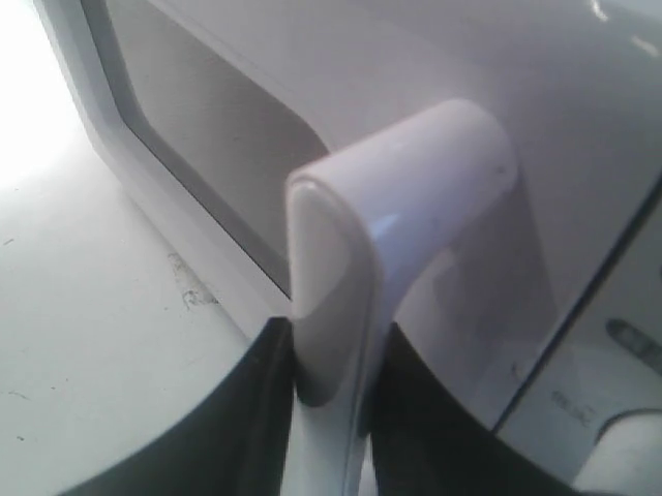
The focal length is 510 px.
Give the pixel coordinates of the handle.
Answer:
(414, 176)

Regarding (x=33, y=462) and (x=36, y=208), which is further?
(x=36, y=208)

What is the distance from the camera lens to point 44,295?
1.000ft

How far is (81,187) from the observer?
1.180ft

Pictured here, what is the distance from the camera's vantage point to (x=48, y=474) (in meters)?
0.244

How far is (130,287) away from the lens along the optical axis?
308mm

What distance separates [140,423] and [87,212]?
0.154 m

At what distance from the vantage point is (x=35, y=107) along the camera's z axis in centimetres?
41.8

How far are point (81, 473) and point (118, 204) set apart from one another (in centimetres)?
17.1

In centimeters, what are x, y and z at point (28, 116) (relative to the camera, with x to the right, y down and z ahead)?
(-24.0, -8.8, 41.1)

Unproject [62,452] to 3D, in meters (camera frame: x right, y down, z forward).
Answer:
(-0.130, 0.110, 0.250)

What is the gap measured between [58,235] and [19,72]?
0.674ft

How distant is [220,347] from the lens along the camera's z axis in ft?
0.929

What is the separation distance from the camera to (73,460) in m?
0.248

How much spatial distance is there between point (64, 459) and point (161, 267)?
0.372 ft

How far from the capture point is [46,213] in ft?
1.129
